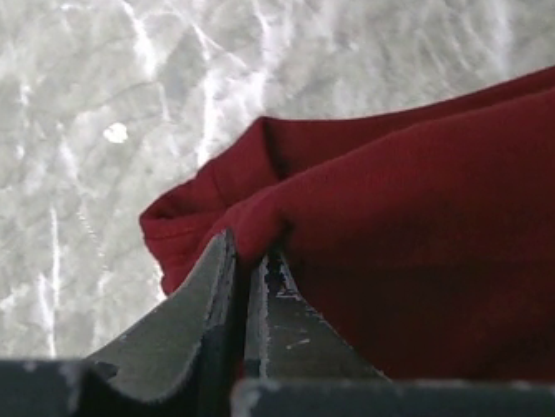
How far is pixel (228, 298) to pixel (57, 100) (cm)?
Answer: 13.5
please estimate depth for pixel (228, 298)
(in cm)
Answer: 10.6
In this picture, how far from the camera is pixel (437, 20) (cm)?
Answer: 18.5
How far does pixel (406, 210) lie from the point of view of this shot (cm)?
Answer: 15.6
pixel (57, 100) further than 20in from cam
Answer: no
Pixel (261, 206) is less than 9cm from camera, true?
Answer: no
